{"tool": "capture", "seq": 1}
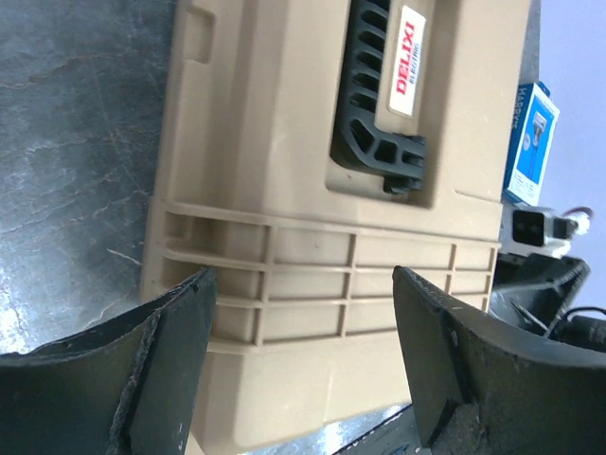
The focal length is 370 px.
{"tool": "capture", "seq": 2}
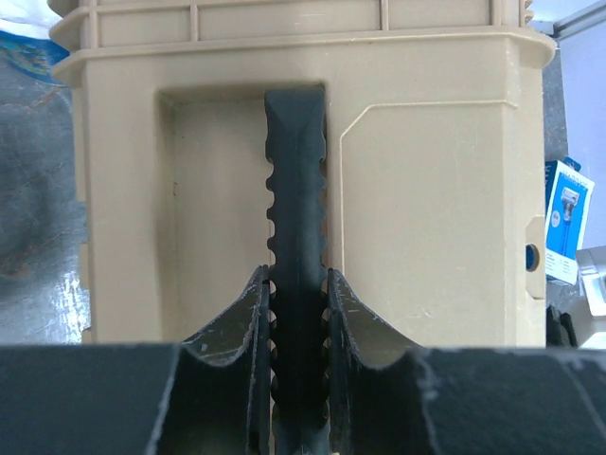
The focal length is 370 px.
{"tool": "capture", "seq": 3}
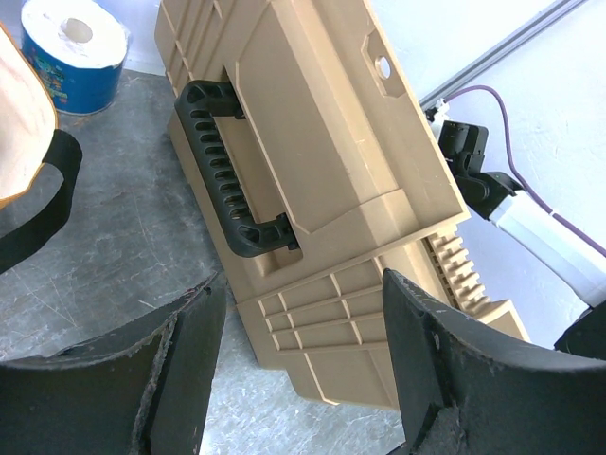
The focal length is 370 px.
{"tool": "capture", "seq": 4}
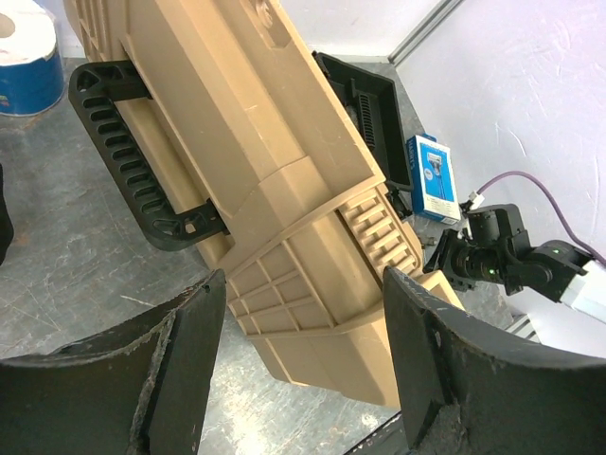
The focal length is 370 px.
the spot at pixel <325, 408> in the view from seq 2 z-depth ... 5 in
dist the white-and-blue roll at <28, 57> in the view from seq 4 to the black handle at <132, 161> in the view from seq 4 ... 12 in
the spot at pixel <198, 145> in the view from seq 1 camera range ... 6 in
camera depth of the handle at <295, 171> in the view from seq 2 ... 5 in
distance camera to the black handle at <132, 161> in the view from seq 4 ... 10 in
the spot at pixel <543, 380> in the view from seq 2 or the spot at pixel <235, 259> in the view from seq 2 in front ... The spot at pixel <543, 380> in the view from seq 2
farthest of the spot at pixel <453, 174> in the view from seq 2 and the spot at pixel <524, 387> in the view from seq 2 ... The spot at pixel <453, 174> in the view from seq 2
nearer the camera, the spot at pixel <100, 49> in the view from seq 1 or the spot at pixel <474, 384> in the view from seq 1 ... The spot at pixel <474, 384> in the view from seq 1
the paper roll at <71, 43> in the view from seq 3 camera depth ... 17 in
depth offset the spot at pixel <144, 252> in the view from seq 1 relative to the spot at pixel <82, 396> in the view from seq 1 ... 11 in
